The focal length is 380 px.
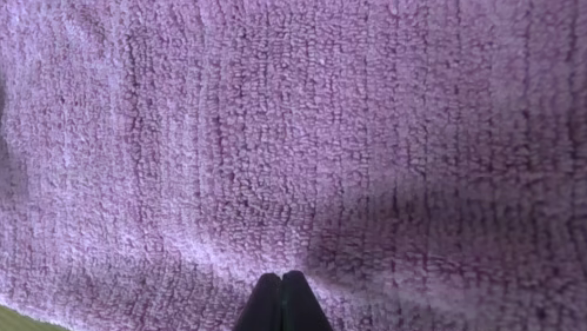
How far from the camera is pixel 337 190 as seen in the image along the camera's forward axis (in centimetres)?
10.4

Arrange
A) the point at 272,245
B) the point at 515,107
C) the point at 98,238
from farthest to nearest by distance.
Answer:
the point at 98,238
the point at 272,245
the point at 515,107

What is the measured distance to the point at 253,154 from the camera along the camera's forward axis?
11.2 centimetres

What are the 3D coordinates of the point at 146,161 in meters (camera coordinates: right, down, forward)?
(-0.050, -0.001, 0.128)

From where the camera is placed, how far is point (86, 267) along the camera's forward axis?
0.142m

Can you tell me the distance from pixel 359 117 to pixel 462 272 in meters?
0.045

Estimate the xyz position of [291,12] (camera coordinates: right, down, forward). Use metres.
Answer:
(-0.001, -0.042, 0.105)

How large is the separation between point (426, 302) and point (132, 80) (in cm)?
11.2

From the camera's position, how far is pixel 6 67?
15.5 cm

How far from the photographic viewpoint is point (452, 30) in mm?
90

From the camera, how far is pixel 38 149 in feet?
0.489

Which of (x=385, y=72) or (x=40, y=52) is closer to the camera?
(x=385, y=72)

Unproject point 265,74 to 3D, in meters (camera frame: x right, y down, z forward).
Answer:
(-0.008, -0.026, 0.110)

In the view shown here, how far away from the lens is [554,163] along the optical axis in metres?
0.084

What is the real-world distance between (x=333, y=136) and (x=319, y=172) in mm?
11

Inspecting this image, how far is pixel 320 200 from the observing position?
0.105 metres

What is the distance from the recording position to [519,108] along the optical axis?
86 mm

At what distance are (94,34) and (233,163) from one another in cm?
7.2

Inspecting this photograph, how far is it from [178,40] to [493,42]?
3.50 inches

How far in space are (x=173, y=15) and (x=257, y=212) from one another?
0.221 feet

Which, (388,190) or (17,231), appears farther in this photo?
(17,231)

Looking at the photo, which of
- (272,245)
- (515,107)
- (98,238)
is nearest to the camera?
(515,107)

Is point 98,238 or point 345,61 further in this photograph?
point 98,238
